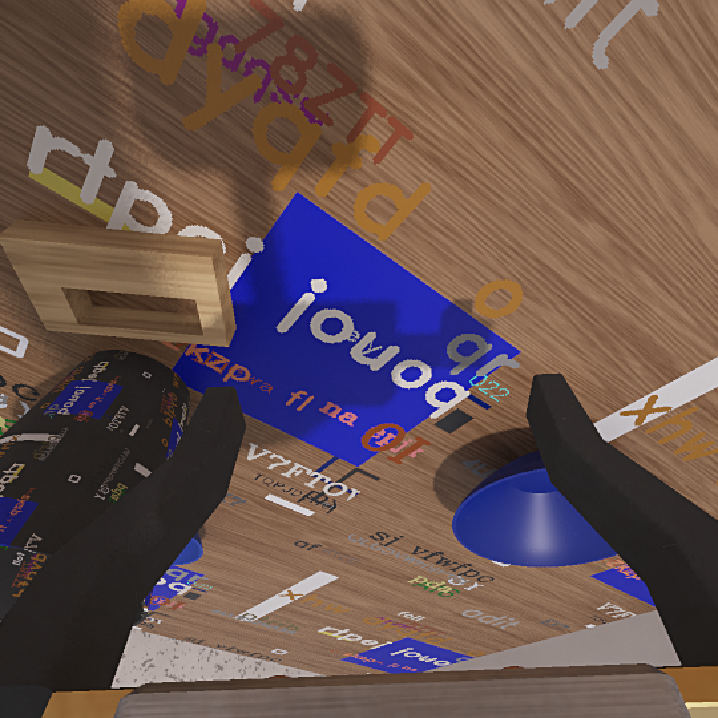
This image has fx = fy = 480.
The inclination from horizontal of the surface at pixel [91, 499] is 81 deg.
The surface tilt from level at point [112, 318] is 90 deg.
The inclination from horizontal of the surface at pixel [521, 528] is 43 deg.
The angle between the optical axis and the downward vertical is 44 deg.
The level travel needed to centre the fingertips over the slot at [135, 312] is 5 inches.
